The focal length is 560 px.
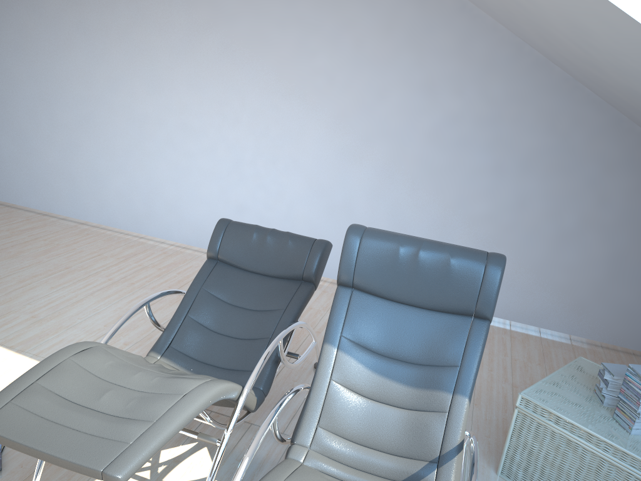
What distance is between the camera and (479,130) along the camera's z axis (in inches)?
179

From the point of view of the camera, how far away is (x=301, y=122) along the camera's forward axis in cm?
498

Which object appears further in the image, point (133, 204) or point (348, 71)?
point (133, 204)

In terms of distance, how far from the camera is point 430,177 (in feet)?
15.6

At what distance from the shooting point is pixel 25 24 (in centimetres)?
560

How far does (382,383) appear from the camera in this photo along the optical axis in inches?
95.8

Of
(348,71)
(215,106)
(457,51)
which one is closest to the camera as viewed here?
(457,51)

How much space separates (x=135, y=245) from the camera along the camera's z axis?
18.4ft

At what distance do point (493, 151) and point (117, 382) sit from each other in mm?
3491

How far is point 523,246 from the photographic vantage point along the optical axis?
15.3ft

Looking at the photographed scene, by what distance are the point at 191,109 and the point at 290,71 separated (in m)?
1.06

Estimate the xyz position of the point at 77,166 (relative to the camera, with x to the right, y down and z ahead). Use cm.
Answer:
(-255, -77, 584)

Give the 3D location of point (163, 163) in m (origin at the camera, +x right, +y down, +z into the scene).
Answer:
(-1.57, -0.77, 5.52)

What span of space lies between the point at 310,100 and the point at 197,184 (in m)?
1.43

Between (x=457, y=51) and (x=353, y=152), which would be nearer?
(x=457, y=51)

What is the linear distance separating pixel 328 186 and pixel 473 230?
1333 mm

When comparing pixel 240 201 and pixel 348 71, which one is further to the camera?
pixel 240 201

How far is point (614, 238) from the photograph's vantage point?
445 cm

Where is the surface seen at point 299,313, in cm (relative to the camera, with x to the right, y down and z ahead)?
(-12, 41, 313)

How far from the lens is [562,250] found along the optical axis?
15.1 ft

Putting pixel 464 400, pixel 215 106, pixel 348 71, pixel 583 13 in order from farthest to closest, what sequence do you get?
pixel 215 106 → pixel 348 71 → pixel 464 400 → pixel 583 13

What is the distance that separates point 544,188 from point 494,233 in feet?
1.75

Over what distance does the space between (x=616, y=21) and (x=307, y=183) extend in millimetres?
3511
